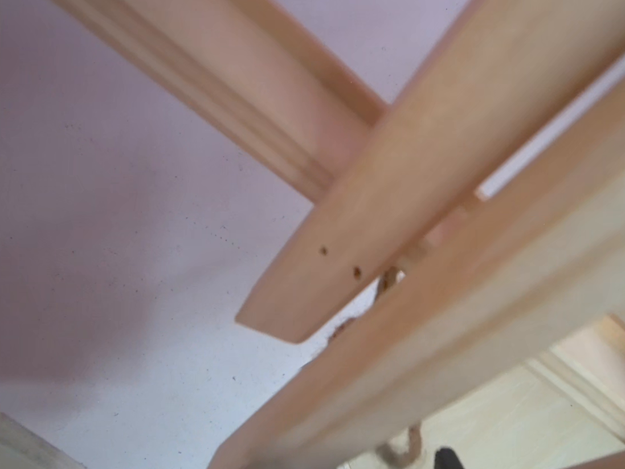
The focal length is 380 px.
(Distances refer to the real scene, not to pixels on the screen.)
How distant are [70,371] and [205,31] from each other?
0.27 meters

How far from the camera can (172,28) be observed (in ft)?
0.23

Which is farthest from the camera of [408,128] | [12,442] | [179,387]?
[179,387]

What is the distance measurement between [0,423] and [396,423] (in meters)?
0.15

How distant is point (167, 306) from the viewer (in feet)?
0.93

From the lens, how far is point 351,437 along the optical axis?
69mm

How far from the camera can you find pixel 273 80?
0.07m

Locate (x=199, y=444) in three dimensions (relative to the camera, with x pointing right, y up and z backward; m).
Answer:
(-0.069, -0.126, -0.256)

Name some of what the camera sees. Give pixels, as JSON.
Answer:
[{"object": "frayed brown cord", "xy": [413, 447]}]

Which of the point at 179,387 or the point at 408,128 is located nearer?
the point at 408,128

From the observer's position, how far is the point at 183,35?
0.231ft

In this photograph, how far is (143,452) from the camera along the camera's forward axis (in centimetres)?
25.6

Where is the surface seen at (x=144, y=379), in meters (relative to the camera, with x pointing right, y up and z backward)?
(-0.104, -0.089, -0.269)

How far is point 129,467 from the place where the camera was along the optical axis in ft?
0.83

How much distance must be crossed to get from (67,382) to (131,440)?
2.11 inches

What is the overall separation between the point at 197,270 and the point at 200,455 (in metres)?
0.11

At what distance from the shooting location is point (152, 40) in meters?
0.07
